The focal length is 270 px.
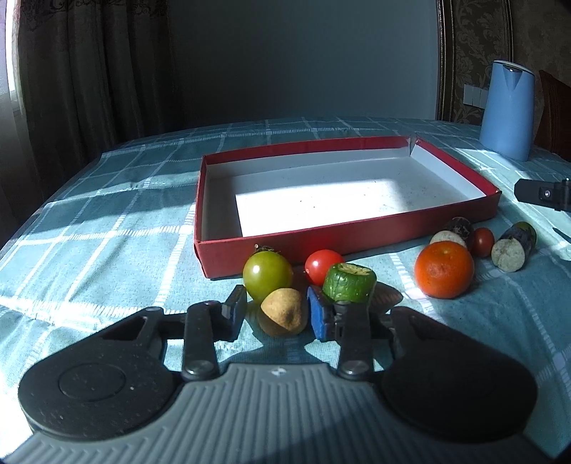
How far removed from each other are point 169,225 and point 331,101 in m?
1.068

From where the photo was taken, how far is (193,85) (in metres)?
1.143

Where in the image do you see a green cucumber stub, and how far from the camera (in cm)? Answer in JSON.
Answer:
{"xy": [350, 287], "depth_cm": 12.5}

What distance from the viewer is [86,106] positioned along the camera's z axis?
0.619 metres

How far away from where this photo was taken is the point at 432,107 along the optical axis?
93.8cm

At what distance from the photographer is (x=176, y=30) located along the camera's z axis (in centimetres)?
98.0

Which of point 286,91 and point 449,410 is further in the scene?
point 286,91

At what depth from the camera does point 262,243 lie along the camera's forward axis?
177 millimetres

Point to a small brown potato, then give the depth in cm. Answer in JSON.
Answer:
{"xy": [283, 312], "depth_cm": 13.4}

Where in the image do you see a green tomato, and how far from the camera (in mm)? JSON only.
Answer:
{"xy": [268, 275], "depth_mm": 157}

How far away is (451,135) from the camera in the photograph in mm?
521

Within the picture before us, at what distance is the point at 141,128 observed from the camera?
90.6 centimetres

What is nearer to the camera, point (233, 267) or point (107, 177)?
point (233, 267)

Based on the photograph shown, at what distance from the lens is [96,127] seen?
0.676m

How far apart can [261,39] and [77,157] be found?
90.0 centimetres

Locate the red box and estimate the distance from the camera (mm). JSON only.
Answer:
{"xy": [321, 239], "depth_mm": 188}

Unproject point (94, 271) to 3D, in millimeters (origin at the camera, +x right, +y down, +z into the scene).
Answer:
(-164, 41, 194)

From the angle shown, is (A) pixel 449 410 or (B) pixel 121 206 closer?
(A) pixel 449 410

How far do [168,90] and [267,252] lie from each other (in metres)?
1.290

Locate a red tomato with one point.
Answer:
(323, 262)

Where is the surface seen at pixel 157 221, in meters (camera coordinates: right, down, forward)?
(-0.126, -0.004, 0.258)

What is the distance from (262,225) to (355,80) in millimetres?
1059
